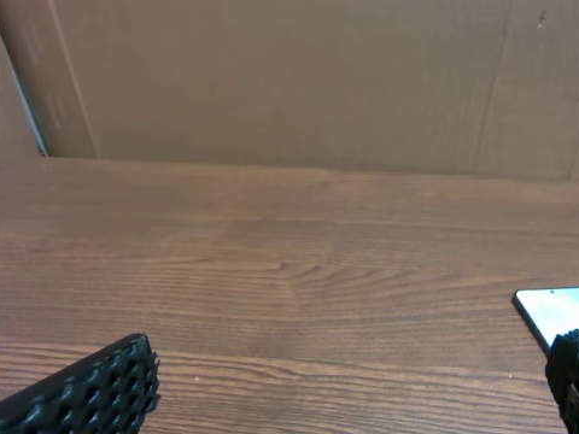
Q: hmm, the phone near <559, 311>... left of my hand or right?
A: right
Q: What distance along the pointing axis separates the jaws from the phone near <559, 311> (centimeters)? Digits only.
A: 19.7
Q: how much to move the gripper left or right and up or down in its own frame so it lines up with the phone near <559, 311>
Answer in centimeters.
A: right by 18.6, then down by 14.9
